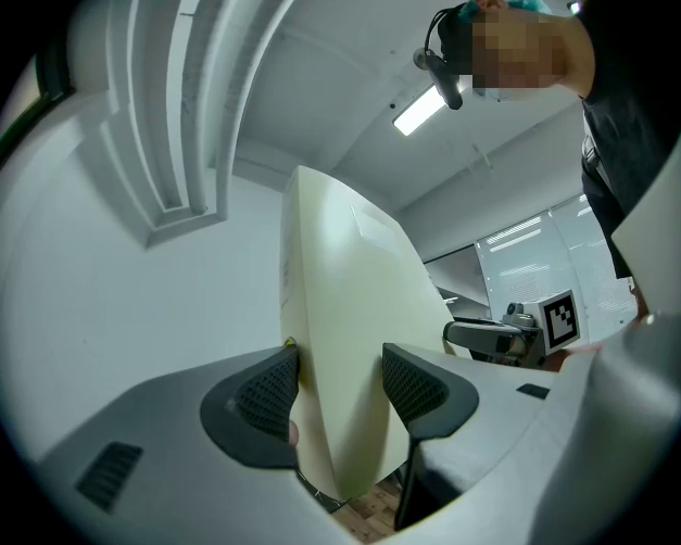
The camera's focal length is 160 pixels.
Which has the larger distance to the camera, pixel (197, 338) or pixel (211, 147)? The more distant is pixel (211, 147).
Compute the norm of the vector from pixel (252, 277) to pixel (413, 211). Close to 310.1 cm.
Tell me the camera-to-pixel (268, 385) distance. It's roughly 6.4 cm from the lens.
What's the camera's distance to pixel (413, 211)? It's 303.0 cm away.
